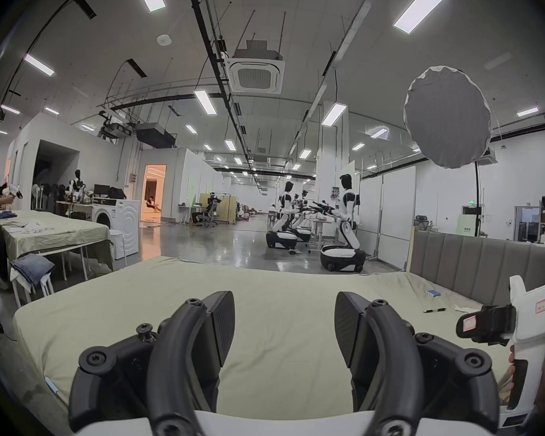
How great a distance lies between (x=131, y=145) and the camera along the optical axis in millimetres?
5633

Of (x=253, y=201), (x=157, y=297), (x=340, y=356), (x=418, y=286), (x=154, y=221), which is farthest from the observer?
(x=253, y=201)

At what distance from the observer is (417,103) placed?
3.220ft

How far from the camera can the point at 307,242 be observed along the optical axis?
525.5 cm

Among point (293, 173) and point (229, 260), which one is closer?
point (229, 260)

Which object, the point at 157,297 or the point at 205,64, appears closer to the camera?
the point at 157,297

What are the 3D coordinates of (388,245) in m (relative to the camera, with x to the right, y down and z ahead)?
(2.181, 0.537, 2.959)

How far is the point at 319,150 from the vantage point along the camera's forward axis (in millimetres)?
6341

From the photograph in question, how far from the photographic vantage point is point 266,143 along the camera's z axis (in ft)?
29.212

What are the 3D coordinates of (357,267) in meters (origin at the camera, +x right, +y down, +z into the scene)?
(1.319, 0.787, 2.592)

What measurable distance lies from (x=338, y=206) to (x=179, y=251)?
2.973m

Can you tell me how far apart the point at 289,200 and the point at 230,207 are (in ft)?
15.098

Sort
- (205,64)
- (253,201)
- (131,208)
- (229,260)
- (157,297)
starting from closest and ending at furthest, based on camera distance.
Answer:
(157,297) → (131,208) → (229,260) → (205,64) → (253,201)

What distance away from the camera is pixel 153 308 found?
0.537m

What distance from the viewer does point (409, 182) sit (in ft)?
7.992

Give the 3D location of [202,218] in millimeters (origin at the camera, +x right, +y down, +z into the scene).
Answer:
(-2694, 13, 6749)

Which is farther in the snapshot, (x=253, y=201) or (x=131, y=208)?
(x=253, y=201)

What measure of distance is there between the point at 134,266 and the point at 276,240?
10.894 ft

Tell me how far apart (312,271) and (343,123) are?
602.6cm

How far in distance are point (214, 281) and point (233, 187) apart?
7984 mm

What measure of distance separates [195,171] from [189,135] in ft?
7.718

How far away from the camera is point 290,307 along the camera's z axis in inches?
28.01

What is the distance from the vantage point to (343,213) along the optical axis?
2724mm
